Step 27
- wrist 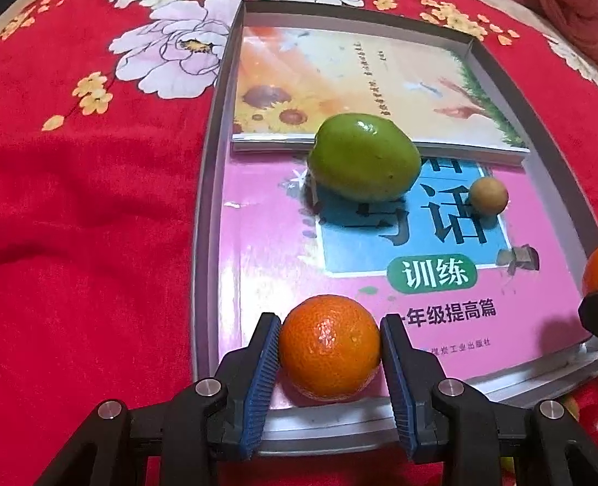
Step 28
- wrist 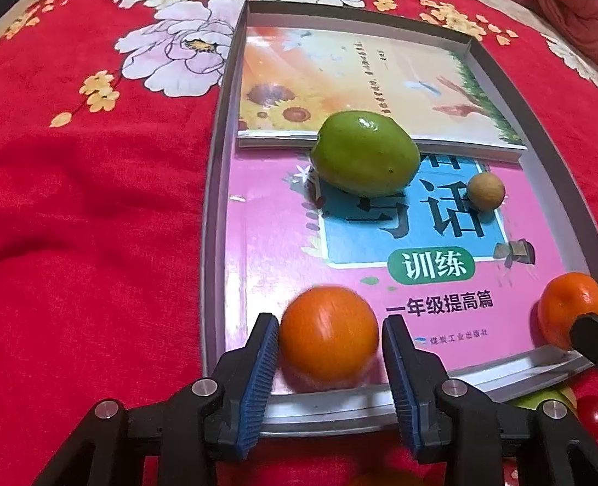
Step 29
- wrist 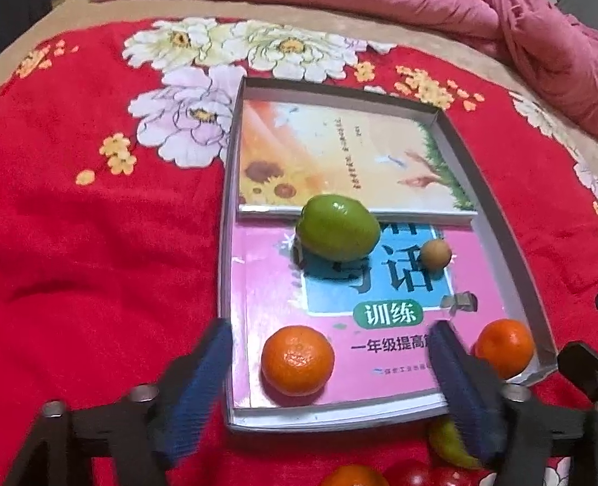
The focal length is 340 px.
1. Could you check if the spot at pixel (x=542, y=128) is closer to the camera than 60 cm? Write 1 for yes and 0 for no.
1
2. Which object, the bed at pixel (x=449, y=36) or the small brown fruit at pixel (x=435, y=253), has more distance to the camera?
The bed.
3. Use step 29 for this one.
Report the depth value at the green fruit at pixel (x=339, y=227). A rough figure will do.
~21 cm.
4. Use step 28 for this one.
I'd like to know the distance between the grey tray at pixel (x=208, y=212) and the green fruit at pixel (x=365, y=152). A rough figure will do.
~7 cm.
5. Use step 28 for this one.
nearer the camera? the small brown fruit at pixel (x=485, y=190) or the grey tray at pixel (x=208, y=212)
The grey tray.
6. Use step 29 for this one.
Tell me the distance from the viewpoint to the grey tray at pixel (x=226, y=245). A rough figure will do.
~21 cm.
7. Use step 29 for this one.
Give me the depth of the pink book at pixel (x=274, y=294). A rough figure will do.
~21 cm.
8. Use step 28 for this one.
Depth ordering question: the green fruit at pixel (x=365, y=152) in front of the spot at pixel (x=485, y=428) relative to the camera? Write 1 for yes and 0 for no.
0
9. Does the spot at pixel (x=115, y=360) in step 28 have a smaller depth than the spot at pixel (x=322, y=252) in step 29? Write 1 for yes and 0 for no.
1
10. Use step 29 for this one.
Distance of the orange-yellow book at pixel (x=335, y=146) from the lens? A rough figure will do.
~29 cm.
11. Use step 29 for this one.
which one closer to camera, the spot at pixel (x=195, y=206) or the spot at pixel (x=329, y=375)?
The spot at pixel (x=329, y=375).
